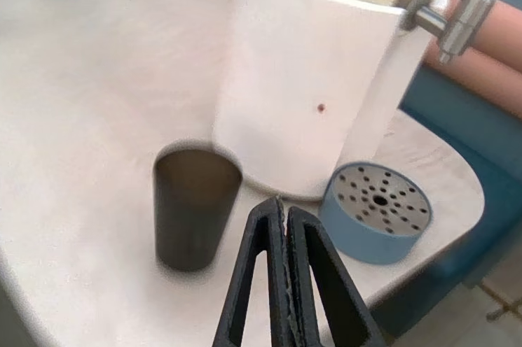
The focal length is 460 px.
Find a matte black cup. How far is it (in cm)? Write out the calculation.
Pixel: (198, 178)
Edges: (154, 192), (228, 219)
Size in the image = √((228 − 154)² + (219 − 192)²) = 79 px
Physical size ≈ 7.0 cm
Distance from the camera = focal length × physical size / size in the image = 460 × 7.0 / 79 = 40.8 cm
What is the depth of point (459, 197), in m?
0.68
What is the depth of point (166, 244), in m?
0.45
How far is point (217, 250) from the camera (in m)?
0.47
